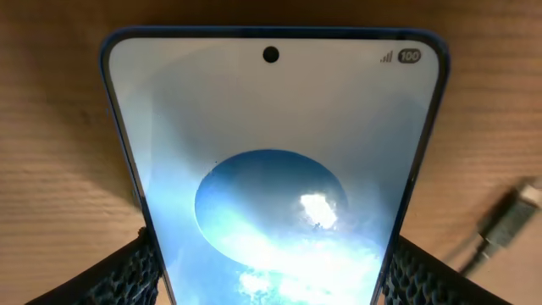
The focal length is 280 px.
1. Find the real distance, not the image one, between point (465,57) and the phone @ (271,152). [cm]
6.6 cm
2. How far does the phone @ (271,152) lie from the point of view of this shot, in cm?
6.8 cm
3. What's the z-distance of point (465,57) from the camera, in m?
0.082 m
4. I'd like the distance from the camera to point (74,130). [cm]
8.0 cm
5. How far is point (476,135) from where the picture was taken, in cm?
9.7 cm
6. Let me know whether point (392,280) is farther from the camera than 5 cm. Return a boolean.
true
